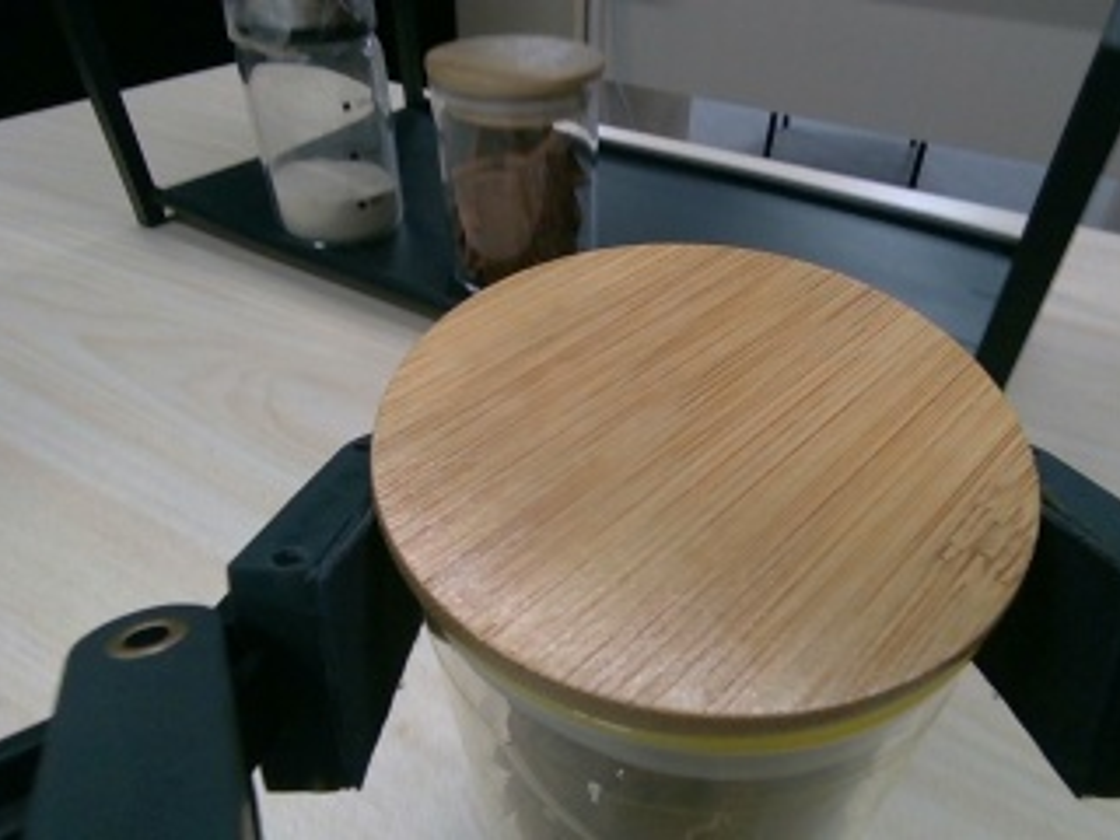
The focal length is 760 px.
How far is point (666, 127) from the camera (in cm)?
208.2
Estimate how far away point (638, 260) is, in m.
0.087
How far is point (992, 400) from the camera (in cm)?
7.2
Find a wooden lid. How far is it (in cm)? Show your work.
Location: (708, 495)
Edge pixels: (376, 490), (1037, 490)
Span in pixels = 1037 - 376 = 661 px
True span: about 5.6 cm
Distance = focal length * true span / span in pixels = 760 * 5.6 / 661 = 6.4 cm
